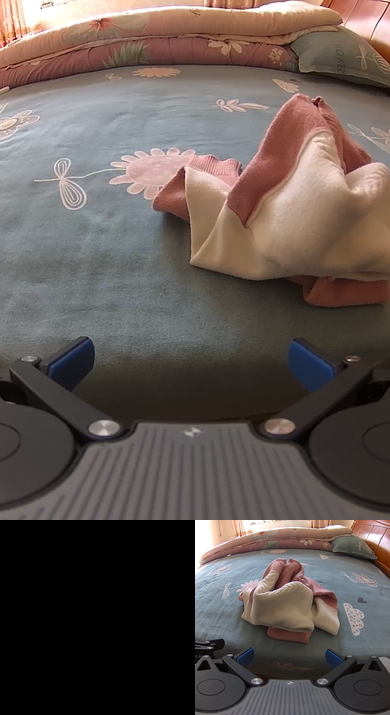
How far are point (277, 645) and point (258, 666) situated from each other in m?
0.075

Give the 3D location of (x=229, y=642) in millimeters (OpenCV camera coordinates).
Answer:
(-173, 68, 266)

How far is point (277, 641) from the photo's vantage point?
26.9 centimetres

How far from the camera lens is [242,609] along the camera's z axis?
0.350 meters

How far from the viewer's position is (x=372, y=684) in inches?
1.69

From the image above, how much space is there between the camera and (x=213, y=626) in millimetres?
306

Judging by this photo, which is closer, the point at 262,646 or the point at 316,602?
the point at 262,646

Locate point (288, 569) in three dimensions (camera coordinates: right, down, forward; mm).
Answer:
(-10, -121, 260)

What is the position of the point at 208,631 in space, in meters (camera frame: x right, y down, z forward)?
(-0.277, 0.042, 0.291)

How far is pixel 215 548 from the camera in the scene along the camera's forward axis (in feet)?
3.125

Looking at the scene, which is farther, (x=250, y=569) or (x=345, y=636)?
(x=250, y=569)

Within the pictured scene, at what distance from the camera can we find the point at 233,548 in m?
0.957

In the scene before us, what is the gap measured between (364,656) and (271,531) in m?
1.207

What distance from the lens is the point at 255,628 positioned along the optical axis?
299mm

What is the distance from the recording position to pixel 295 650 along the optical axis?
252mm

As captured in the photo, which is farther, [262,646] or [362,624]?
[362,624]

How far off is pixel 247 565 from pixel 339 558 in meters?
0.682

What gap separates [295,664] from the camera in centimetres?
24.2

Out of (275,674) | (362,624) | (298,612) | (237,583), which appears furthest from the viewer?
(237,583)

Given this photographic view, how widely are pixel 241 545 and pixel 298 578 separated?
1144mm

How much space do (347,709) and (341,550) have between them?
1055mm

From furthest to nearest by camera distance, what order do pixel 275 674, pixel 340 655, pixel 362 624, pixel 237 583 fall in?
pixel 237 583
pixel 362 624
pixel 275 674
pixel 340 655

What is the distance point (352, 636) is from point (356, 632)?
0.068 feet
